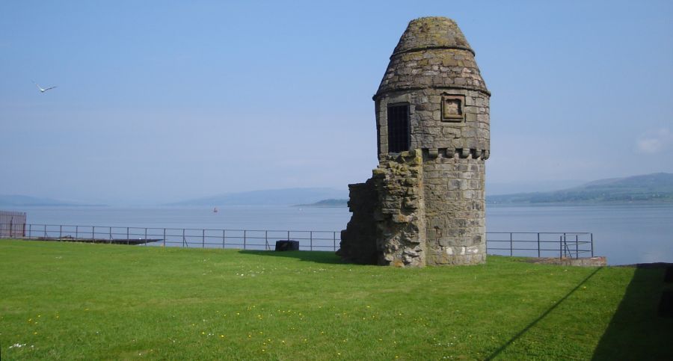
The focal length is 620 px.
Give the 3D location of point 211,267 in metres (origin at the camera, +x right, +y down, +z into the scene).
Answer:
(-4.29, 2.99, 21.31)

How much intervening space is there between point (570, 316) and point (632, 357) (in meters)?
2.79

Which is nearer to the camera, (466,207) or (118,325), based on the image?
(118,325)

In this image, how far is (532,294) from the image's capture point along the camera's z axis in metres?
14.6

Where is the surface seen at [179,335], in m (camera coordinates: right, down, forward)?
(-2.78, 2.76, 10.99)

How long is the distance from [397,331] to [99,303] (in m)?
6.92

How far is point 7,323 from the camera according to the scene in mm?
11914

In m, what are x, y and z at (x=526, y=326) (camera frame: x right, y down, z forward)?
(3.52, 2.69, 11.43)

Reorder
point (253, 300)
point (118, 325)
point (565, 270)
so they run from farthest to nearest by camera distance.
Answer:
point (565, 270)
point (253, 300)
point (118, 325)

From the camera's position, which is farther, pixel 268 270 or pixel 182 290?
pixel 268 270

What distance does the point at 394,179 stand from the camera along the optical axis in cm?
2094

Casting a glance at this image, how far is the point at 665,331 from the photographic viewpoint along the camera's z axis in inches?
421

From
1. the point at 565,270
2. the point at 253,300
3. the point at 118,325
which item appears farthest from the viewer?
the point at 565,270

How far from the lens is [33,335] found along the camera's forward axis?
1102 cm

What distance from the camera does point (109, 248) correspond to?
3011 cm

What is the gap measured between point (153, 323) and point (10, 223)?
35.6 m

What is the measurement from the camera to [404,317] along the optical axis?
1244 centimetres

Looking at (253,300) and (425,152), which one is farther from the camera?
(425,152)

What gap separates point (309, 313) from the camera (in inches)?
505

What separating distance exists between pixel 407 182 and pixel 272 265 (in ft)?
18.1

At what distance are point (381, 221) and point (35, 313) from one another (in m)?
11.5

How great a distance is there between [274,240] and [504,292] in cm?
5607

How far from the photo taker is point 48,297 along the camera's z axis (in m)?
14.5
